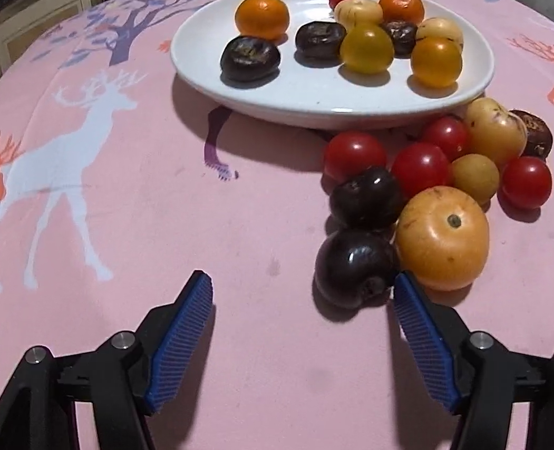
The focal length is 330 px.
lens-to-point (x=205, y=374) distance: 11.7 cm
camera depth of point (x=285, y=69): 22.1 cm
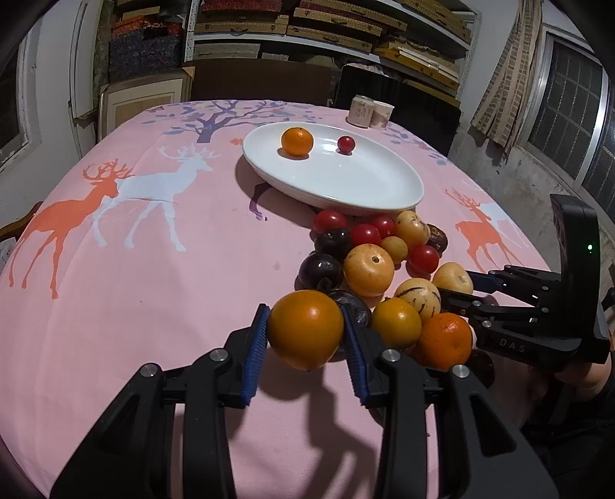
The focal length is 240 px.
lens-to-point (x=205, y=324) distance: 14.2 cm
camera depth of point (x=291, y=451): 9.6 cm
